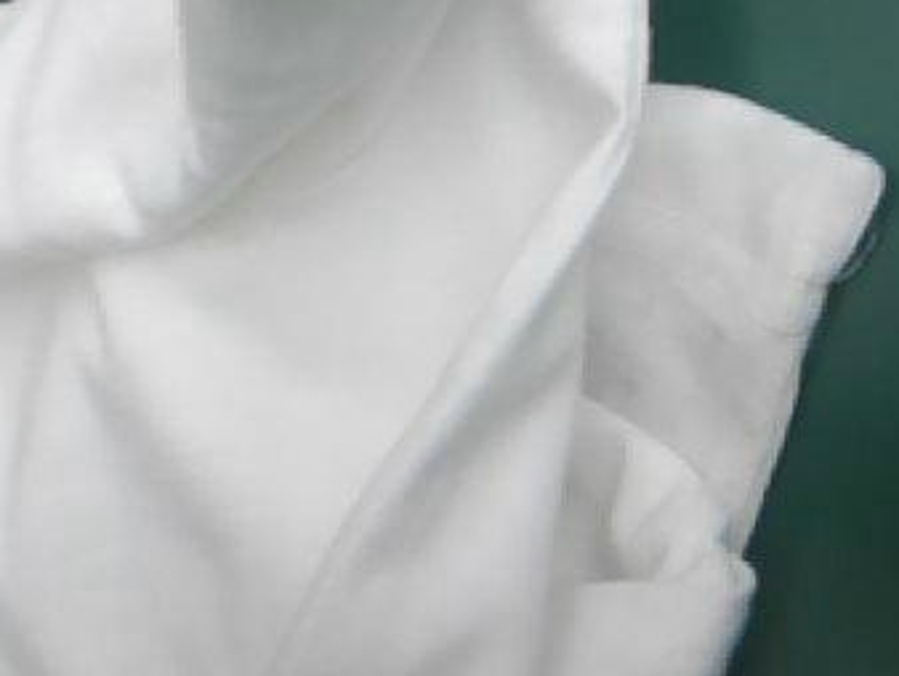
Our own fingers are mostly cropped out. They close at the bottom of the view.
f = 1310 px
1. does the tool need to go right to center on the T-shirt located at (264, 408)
No.
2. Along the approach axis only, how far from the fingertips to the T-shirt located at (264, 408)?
5.6 centimetres.
